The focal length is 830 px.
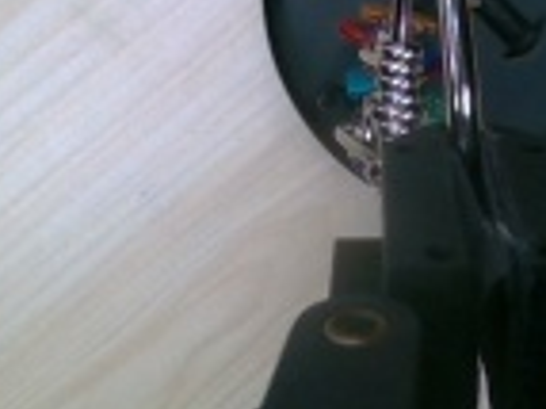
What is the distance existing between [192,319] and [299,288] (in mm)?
42

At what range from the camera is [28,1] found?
0.303 m

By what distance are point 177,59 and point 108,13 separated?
2.9 cm

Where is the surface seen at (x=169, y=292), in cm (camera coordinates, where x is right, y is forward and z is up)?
(-3.7, 32.3, -3.2)

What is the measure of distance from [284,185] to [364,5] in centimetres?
7.2

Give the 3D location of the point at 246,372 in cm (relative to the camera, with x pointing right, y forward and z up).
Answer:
(-0.9, 32.8, -6.4)

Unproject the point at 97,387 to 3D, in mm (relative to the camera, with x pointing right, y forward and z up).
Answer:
(-65, 335, -69)

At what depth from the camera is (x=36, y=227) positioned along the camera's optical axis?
1.056ft

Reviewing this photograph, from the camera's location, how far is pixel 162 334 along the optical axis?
0.327m

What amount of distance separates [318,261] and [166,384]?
0.076 metres

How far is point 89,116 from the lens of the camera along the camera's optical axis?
0.310 meters

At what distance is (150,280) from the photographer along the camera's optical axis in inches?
12.69

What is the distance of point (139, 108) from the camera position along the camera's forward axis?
1.009 feet

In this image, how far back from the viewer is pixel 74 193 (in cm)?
31.7

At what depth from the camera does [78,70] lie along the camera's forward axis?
30.7cm

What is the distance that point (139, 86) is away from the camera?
0.306 metres

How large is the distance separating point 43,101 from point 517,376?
0.849 ft

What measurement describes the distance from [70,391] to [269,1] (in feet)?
0.547
